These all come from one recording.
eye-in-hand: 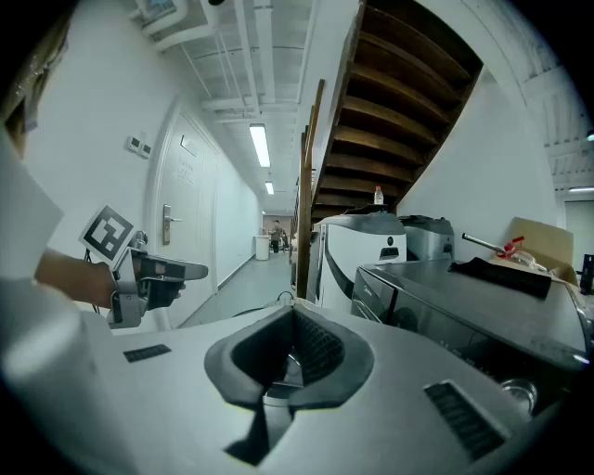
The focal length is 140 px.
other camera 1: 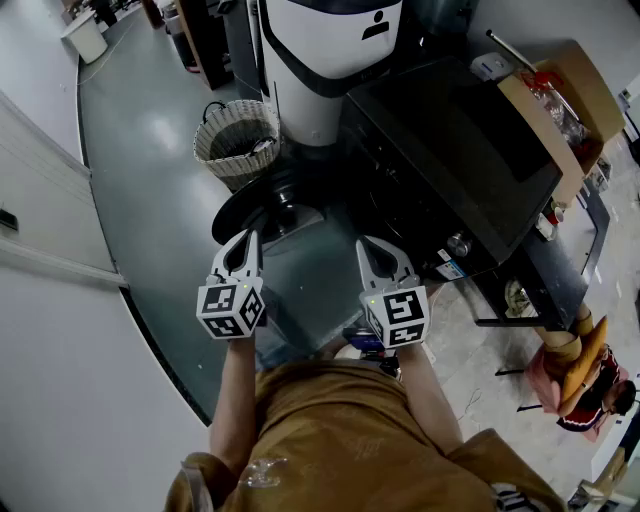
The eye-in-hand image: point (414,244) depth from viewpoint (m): 0.96
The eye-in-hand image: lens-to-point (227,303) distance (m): 1.58
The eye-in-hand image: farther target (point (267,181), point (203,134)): point (267,181)
